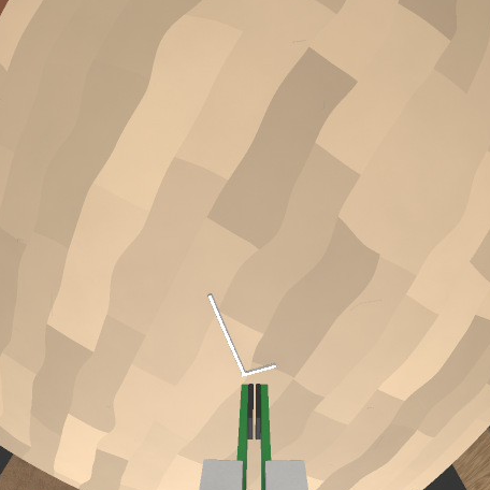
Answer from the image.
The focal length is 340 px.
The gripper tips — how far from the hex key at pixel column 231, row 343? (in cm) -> about 8.0 cm
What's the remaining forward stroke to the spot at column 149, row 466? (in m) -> about 0.077 m
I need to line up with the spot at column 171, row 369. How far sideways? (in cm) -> 6.3 cm left
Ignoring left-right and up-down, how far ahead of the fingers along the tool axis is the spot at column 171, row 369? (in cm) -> about 7.8 cm
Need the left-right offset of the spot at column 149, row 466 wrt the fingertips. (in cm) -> 10.3 cm left
